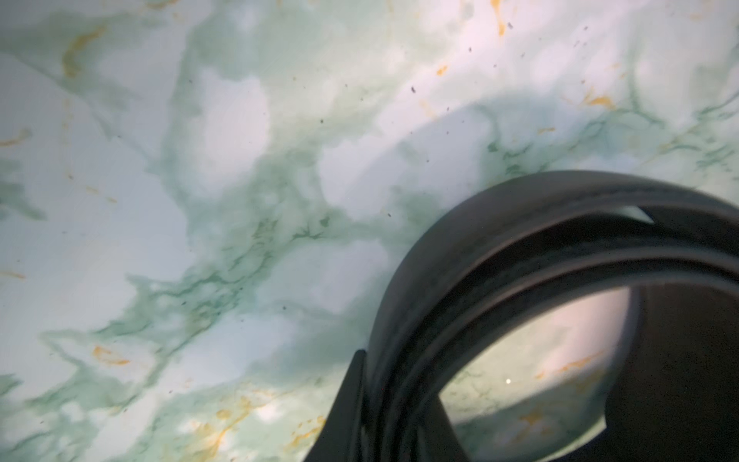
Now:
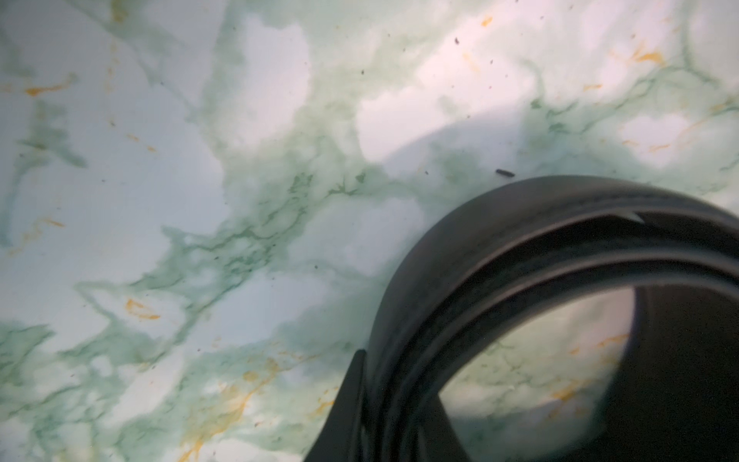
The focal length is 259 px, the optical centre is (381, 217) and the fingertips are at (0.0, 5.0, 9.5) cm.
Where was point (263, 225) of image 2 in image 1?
[229, 269]
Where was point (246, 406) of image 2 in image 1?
[220, 442]
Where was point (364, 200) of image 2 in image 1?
[329, 243]
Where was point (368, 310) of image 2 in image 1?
[338, 345]
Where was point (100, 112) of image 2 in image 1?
[57, 165]
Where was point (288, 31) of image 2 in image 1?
[245, 83]
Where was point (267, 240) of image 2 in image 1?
[234, 284]
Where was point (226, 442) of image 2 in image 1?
out of view
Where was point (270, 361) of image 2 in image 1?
[243, 399]
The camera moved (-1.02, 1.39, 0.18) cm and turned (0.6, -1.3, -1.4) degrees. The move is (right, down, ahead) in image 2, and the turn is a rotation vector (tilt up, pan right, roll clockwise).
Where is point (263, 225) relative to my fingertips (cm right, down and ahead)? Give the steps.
In image 1: (229, 269)
Lens distortion: small
Without the rotation = (229, 269) rotated by (-0.6, 1.3, 1.4) degrees = (235, 268)
Disparity in y = 268 − 225 = 43 px
Pixels from centre = 268 − 217 = 51 px
Depth = (focal length × move down − pixels from centre × move ahead) / disparity = (259 × 1.39 − 51 × 0.18) / 43 = (360.01 − 9.18) / 43 = 350.83 / 43 = 8.2 cm
Right of the camera = (x − centre x) × depth / focal length = (263 − 381) × 8.2 / 259 = -3.7 cm
Down from the camera = (y − centre y) × depth / focal length = (225 − 217) × 8.2 / 259 = 0.3 cm
From the fingertips = (right, down, depth) − fingertips = (-3.7, 0.3, 8.2) − (0.0, 5.0, 9.5) = (-3.7, -4.7, -1.3) cm
Between the fingers? no
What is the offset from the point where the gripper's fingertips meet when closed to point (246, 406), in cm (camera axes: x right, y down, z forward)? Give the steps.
In image 1: (220, 442)
Lens distortion: small
Without the rotation = (220, 442) rotated by (-0.6, 1.3, 1.4) degrees = (221, 440)
Disparity in y = 440 − 406 = 34 px
Pixels from centre = 440 − 217 = 223 px
Depth = (focal length × move down − pixels from centre × move ahead) / disparity = (259 × 1.39 − 223 × 0.18) / 34 = (360.01 − 40.14) / 34 = 319.87 / 34 = 9.4 cm
Right of the camera ≈ -4.9 cm
Down from the camera ≈ 6.4 cm
From the fingertips = (right, down, depth) − fingertips = (-4.9, 6.4, 9.4) − (0.0, 5.0, 9.5) = (-4.9, 1.4, -0.1) cm
Between the fingers? maybe
